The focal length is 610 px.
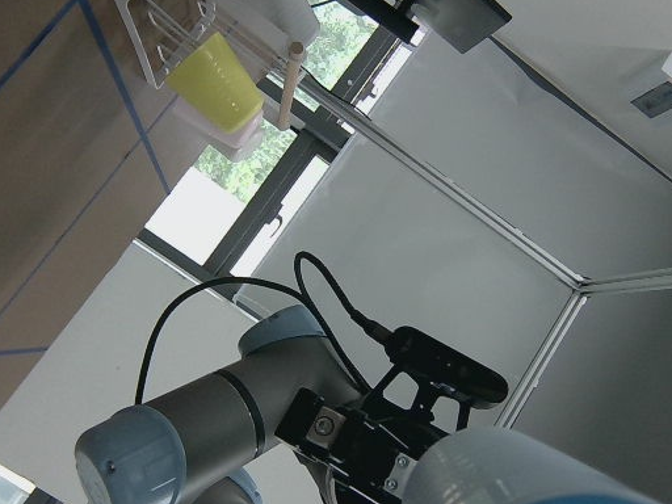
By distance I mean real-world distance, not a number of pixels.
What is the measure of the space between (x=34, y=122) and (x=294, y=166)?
2.249 metres

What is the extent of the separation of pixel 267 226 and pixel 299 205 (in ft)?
0.633

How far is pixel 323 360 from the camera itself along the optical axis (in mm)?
531

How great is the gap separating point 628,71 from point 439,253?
3.672 ft

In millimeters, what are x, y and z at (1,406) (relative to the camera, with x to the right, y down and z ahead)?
(-637, 295, 1184)

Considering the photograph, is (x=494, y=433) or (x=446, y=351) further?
(x=446, y=351)

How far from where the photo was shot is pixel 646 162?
9.851ft

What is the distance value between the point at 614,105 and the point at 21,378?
267.8cm

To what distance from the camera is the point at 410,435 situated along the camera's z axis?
1.306 ft

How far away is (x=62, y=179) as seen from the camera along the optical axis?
76.9 cm

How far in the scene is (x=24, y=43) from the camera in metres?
0.525

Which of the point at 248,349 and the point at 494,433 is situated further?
the point at 248,349

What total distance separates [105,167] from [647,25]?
2240mm

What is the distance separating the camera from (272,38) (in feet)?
2.031

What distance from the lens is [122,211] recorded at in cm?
109.2

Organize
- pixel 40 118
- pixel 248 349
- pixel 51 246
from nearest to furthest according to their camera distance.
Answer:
1. pixel 248 349
2. pixel 40 118
3. pixel 51 246

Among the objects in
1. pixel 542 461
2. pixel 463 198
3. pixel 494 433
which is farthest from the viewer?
pixel 463 198

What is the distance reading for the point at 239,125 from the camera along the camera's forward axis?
2.129 ft

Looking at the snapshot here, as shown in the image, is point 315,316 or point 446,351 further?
point 315,316

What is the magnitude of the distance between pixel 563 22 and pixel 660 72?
462mm

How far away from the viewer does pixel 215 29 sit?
3.006ft

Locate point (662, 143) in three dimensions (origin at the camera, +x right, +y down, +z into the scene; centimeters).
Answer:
(154.2, -51.3, 283.8)

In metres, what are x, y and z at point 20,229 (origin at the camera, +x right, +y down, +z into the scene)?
(-0.377, -0.027, 0.751)
